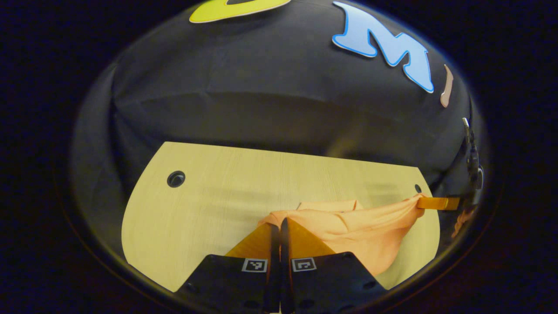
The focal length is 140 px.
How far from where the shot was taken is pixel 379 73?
0.324m

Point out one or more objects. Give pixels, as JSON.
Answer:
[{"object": "shirt", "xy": [361, 231]}, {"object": "counter", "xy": [209, 205]}]
